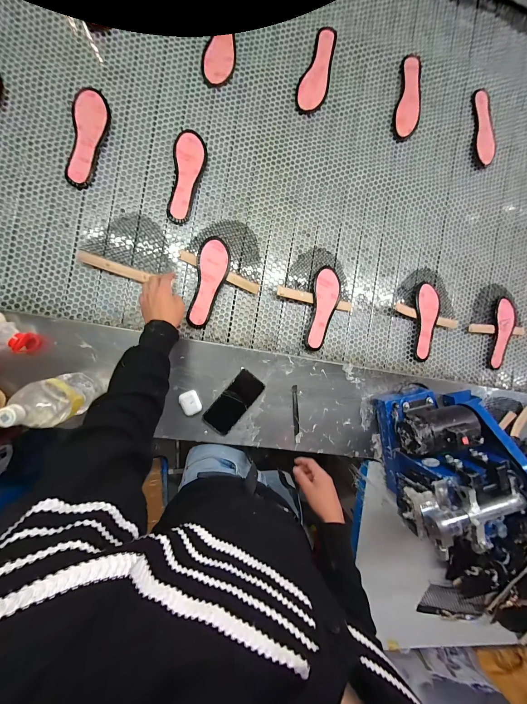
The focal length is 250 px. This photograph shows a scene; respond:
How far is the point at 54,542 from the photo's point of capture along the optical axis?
0.16 m

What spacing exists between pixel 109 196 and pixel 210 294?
0.34 m

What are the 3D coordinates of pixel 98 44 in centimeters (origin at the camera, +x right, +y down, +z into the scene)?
(-40.1, -74.7, 61.4)

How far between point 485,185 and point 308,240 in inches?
24.02

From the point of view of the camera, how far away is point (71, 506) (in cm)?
19.5

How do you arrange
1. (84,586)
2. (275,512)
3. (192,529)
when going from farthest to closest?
(275,512), (192,529), (84,586)

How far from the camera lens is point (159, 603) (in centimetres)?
15.8

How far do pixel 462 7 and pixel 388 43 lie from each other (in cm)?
28.5

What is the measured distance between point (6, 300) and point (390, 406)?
957mm

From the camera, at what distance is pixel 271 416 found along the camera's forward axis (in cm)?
66.8

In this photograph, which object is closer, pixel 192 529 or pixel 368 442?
pixel 192 529

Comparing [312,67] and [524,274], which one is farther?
[524,274]

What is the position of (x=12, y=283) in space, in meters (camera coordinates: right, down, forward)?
(-0.583, -0.160, 0.587)

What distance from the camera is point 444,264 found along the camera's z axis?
76.9 cm

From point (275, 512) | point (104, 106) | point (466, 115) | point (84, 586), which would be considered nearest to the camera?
point (84, 586)

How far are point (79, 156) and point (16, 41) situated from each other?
0.925 ft

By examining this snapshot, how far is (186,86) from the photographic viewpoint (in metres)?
0.64

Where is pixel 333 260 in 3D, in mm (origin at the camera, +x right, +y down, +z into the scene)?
(198, -260, 714)

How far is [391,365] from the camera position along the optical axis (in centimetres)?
73.1

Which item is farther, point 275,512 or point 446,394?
point 446,394

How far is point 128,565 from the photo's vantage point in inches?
6.11

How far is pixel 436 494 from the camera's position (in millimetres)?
515

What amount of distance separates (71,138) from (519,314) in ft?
4.41
